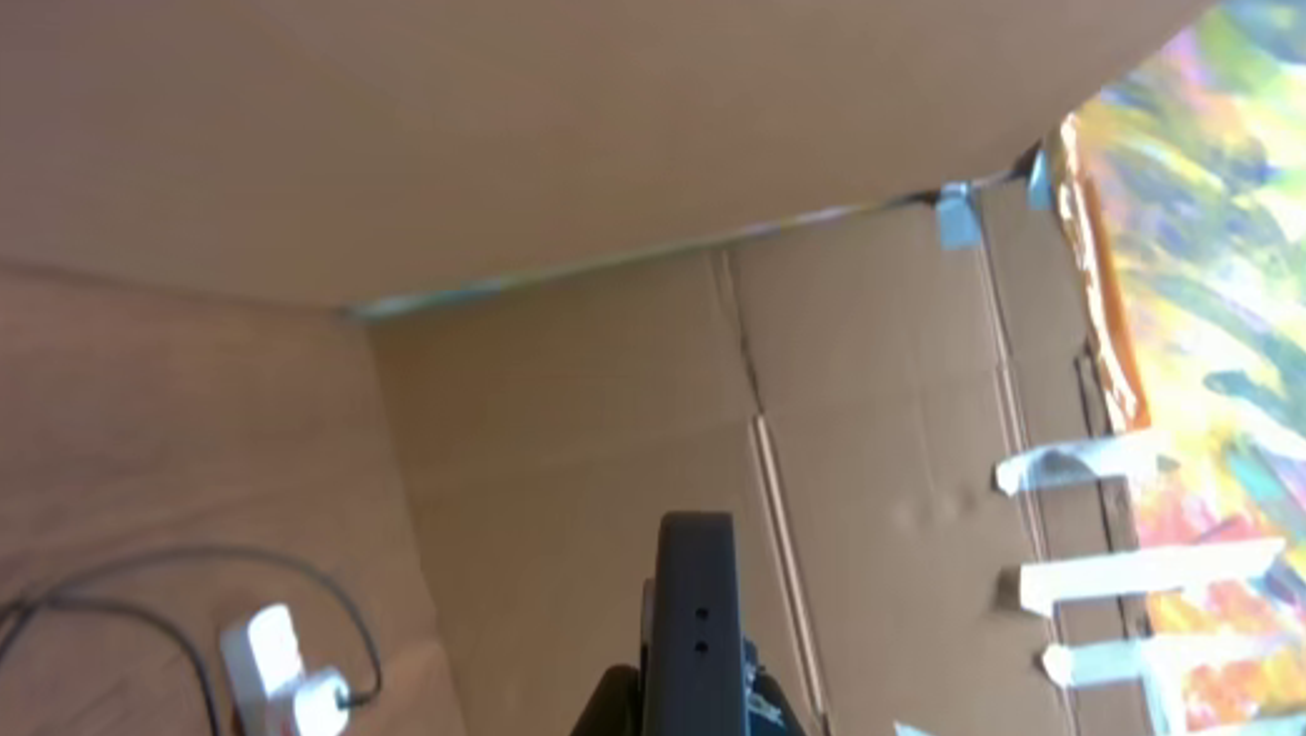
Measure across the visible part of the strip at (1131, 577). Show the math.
True size ≈ 30.6 cm
Edge pixels: (1022, 591), (1273, 560)
Apparent size = sqrt((1273 - 1022)^2 + (591 - 560)^2) = 253 px
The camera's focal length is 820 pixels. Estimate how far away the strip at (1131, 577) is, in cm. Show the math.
Distance from the camera = focal length * true size / apparent size = 820 * 30.6 / 253 = 99.2 cm
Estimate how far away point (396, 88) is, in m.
0.371
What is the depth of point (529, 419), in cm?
96.7
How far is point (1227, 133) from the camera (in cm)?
93.6
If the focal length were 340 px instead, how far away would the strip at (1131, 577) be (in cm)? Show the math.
Distance from the camera = focal length * true size / apparent size = 340 * 30.6 / 253 = 41.1 cm
